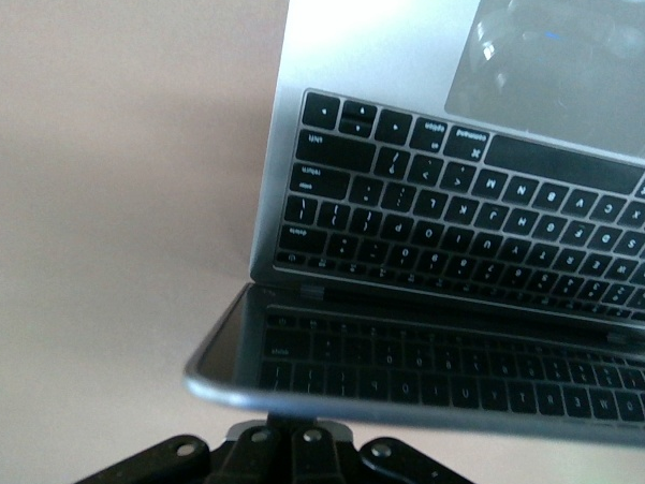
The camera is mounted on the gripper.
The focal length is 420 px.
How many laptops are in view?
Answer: There is one laptop.
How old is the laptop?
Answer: Can't tell from the photo.
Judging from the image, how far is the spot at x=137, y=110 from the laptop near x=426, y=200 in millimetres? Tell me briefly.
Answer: Somewhere around 160 mm.
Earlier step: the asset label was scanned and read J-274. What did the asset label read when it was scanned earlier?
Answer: The asset label read J-274.
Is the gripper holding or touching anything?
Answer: The gripper is at the edge of the laptop's screen, but I can't tell for sure whether it is touching it.
